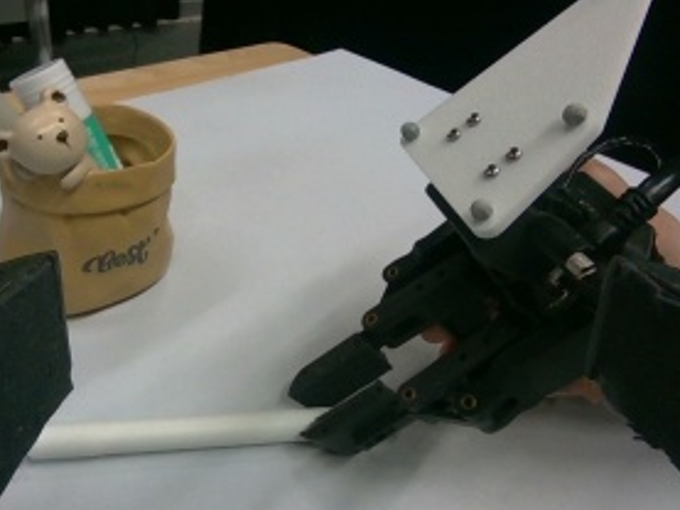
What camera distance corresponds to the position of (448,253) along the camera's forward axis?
227mm

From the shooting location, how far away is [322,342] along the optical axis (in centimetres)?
27.1

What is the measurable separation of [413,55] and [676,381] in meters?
1.280

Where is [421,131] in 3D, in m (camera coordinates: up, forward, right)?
(0.041, 0.180, 0.026)

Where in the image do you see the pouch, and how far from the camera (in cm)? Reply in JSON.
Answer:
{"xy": [87, 221], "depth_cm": 21.3}

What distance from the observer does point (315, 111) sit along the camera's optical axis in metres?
0.499

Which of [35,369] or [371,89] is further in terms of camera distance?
[371,89]

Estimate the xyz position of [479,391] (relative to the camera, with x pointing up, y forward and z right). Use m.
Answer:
(-0.047, 0.189, 0.047)

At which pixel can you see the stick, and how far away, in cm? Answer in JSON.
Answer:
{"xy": [163, 435], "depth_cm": 19.8}

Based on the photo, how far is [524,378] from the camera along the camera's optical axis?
0.182 metres

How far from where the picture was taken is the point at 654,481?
0.254 m

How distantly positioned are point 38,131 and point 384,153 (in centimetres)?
31.8

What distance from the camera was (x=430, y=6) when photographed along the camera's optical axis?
1.194 m

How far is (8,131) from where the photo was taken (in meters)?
0.181

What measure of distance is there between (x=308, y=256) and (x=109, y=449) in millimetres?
166

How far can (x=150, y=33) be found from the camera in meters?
2.366

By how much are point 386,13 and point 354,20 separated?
91 millimetres

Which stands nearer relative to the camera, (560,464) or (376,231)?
(560,464)

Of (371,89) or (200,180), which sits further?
(371,89)
